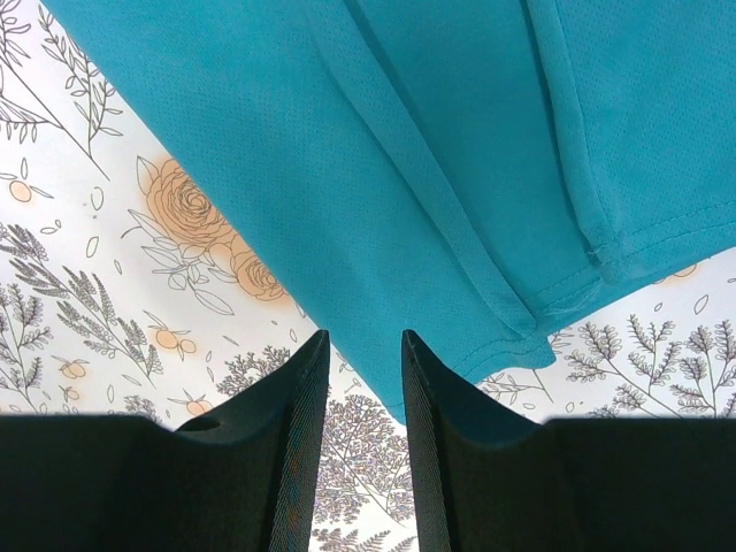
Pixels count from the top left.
camera-nearest of the spot at pixel column 437, row 114 and the spot at pixel column 238, row 404	the spot at pixel column 238, row 404
spatial distance the spot at pixel column 238, row 404 to the spot at pixel column 436, row 293	12.2 cm
the spot at pixel column 590, row 235 observed depth	17.0 cm
depth reading for the spot at pixel column 436, row 293	19.5 cm
depth reading for the spot at pixel column 304, row 48	15.2 cm
camera range to the spot at pixel column 444, row 186	16.8 cm
depth at the spot at pixel column 192, row 32	15.1 cm
